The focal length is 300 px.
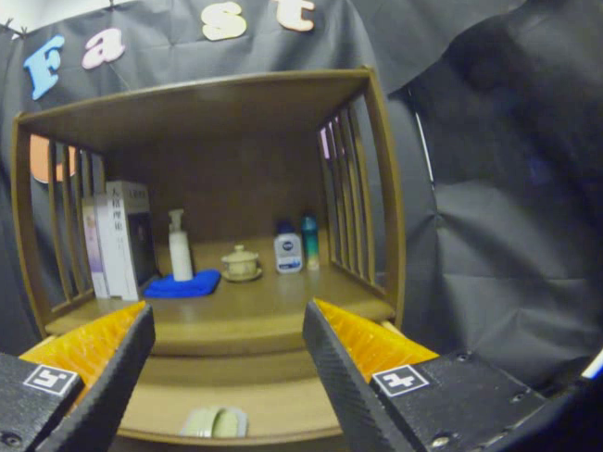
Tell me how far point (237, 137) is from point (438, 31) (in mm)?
731

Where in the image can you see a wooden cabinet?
(389, 220)

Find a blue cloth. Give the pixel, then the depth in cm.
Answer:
(191, 288), 54.6 cm

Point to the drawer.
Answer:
(227, 451)

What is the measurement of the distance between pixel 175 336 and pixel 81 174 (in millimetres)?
411

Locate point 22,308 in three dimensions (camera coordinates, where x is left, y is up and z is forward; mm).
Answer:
(1221, -521, 865)

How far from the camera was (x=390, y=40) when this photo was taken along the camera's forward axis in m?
0.897

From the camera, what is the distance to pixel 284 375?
414 millimetres

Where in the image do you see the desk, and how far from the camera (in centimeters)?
(236, 313), 45.7 centimeters

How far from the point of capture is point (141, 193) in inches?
23.03

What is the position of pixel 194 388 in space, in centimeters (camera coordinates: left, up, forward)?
(14.2, -29.5, 37.1)

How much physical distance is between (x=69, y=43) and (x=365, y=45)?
138.2cm

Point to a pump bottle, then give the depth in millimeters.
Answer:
(180,246), 622 millimeters

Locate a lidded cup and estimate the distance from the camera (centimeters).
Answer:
(240, 263), 62.1 centimeters

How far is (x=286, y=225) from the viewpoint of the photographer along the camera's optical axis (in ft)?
2.242

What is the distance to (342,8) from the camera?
3.147ft

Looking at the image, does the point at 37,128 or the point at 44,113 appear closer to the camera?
the point at 44,113

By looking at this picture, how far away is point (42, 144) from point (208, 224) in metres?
0.884

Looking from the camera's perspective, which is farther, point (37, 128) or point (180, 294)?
point (180, 294)

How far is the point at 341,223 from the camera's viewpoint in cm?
61.7

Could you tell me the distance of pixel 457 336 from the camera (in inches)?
33.73

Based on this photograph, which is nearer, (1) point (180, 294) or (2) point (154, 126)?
(2) point (154, 126)

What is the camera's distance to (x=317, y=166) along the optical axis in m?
0.707
